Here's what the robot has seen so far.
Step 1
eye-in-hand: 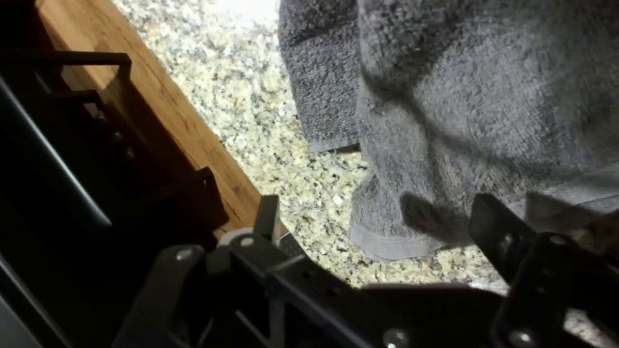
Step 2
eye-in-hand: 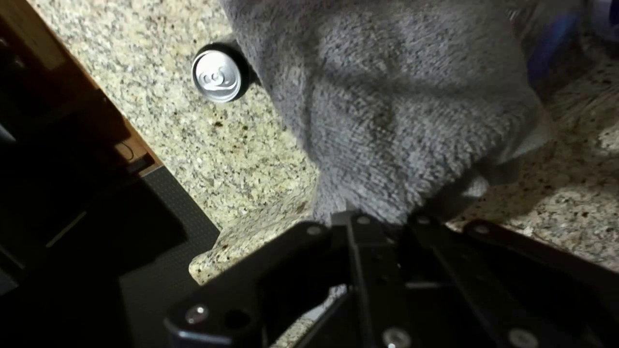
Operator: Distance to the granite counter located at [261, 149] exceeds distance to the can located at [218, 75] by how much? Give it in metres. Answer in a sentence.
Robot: The extra depth of the granite counter located at [261, 149] over the can located at [218, 75] is 0.178 m.
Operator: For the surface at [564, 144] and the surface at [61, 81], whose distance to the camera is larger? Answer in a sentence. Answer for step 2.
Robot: When the surface at [564, 144] and the surface at [61, 81] are compared by camera distance, the farther is the surface at [61, 81].
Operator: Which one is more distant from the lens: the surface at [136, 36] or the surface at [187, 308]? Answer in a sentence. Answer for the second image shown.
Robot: Comparing the surface at [136, 36] with the surface at [187, 308], the object at greater depth is the surface at [136, 36].
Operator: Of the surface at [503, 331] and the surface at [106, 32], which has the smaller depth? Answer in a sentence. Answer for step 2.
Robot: The nearer to the camera, of the surface at [503, 331] and the surface at [106, 32], is the surface at [503, 331].
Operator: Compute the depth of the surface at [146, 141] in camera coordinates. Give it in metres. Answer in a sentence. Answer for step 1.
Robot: The image puts the surface at [146, 141] at a depth of 1.467 m.
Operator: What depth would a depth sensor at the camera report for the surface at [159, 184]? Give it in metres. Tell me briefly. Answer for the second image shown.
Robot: The camera depth at the surface at [159, 184] is 1.693 m.
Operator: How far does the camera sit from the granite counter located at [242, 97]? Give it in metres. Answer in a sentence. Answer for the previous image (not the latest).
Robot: The depth of the granite counter located at [242, 97] is 0.322 m.
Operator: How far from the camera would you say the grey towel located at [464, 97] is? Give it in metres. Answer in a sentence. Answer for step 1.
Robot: By my estimate, the grey towel located at [464, 97] is 0.189 m from the camera.
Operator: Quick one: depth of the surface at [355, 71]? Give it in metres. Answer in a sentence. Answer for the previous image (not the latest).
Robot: From the lens, the surface at [355, 71] is about 0.259 m away.
